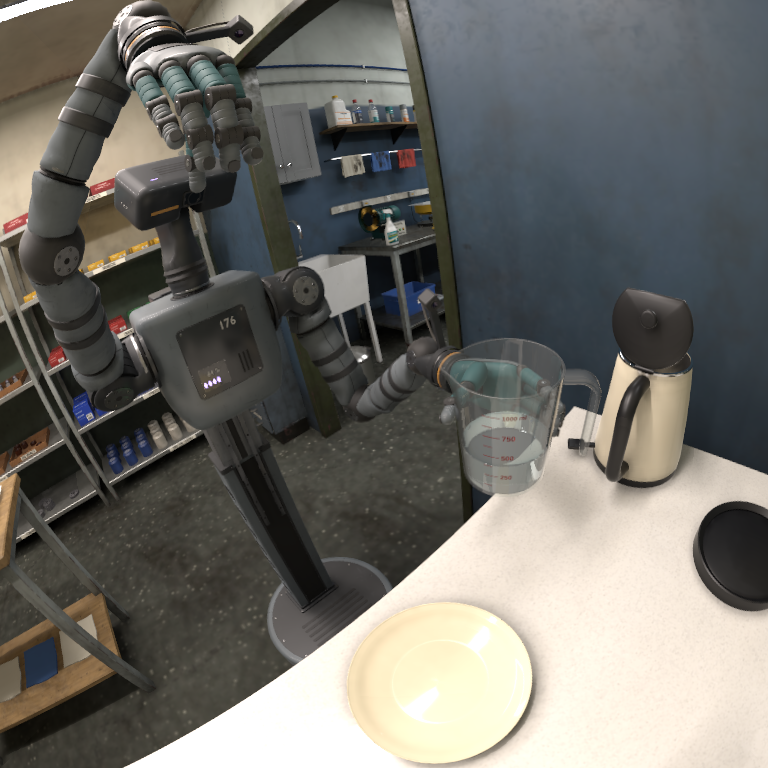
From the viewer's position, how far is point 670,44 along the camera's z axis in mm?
390

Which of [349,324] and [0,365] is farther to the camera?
[349,324]

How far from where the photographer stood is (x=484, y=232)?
94.1 cm

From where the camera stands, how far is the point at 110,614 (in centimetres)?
135.1

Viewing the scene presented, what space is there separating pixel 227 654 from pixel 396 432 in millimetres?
1501

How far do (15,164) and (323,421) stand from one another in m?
2.62

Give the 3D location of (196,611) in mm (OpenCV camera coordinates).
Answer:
(-805, 977, 1385)

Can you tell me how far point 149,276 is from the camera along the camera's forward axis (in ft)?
7.49

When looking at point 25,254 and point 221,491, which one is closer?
point 25,254

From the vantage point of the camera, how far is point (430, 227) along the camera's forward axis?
10.988ft

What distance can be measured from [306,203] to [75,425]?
2.32 meters

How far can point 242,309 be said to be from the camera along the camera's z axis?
612 millimetres

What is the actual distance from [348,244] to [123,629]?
3117 mm

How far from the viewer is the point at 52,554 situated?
66.54 inches

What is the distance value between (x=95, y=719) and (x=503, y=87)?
245.5 cm

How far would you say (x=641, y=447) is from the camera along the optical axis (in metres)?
0.49

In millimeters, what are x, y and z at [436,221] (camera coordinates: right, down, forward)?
(144, -446, 1024)

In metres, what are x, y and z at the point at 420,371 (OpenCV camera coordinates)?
(0.054, -0.019, 0.591)

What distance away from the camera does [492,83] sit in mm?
702

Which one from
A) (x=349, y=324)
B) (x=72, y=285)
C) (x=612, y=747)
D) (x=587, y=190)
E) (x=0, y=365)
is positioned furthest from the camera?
(x=349, y=324)

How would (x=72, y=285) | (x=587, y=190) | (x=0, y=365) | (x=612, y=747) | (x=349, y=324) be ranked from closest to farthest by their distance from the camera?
(x=612, y=747) → (x=72, y=285) → (x=587, y=190) → (x=0, y=365) → (x=349, y=324)

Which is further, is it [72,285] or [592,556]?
[592,556]

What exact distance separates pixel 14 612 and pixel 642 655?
108.44 inches
